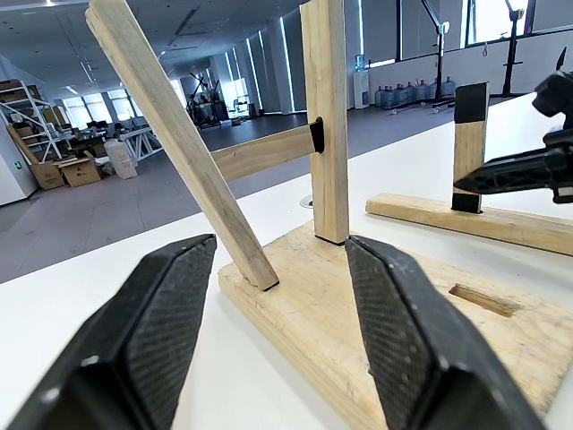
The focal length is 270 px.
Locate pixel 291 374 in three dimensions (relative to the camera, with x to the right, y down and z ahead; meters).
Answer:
(0.003, 0.099, 0.186)

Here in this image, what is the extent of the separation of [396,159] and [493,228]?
0.316 m

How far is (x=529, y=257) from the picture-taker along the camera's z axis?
248mm

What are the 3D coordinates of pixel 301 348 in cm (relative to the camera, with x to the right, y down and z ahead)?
(0.9, 7.7, 17.4)

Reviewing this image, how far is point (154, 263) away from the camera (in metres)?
0.070

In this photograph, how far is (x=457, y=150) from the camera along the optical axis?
277mm

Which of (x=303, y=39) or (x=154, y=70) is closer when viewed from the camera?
(x=154, y=70)

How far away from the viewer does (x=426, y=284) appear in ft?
0.210

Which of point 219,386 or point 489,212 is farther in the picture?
point 489,212

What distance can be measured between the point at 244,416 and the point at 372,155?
0.570 m

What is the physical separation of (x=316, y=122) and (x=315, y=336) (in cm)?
17.9

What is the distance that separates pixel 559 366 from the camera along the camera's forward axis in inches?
5.28

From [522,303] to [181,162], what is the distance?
241mm

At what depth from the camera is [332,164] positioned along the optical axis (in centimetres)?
24.9

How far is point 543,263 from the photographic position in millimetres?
238

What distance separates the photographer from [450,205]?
31.7cm

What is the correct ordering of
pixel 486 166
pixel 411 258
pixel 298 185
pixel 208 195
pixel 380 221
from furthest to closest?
pixel 298 185
pixel 380 221
pixel 486 166
pixel 208 195
pixel 411 258

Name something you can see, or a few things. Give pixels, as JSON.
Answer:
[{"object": "hall windows", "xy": [488, 18]}]
